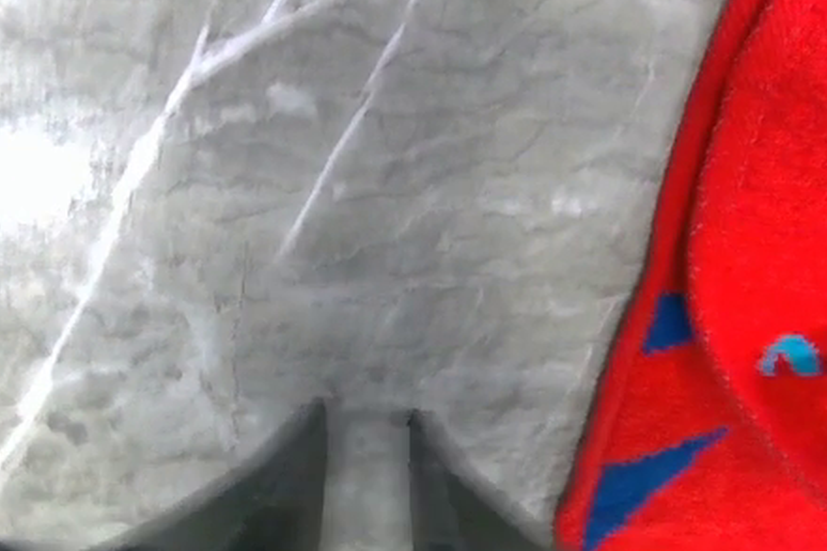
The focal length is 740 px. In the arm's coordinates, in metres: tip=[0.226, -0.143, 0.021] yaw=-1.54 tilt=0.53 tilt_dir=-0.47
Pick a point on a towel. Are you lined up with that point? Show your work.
Towel: pixel (797, 407)
Going straight down, the gripper lands at: (353, 393)
Offset right in the picture ≈ 0.110 m
Offset up in the picture ≈ -0.013 m
Picture right, in the arm's axes = (cos(yaw), sin(yaw)) = (cos(-1.54), sin(-1.54)) = (0.031, -1.000)
Picture up, in the arm's axes = (-sin(yaw), cos(yaw)) = (1.000, 0.031)
Move = offset right · picture right + offset up · picture up = 0.110 · (0.031, -1.000) + (-0.013) · (1.000, 0.031) = (-0.010, -0.110) m
Target = tip + move = (0.226, -0.143) + (-0.010, -0.110) = (0.216, -0.253) m
Distance to move = √((-0.010)² + (-0.110)²) = 0.110 m
Lined up (within 0.02 m)? 0.110 ≥ 0.02, so no
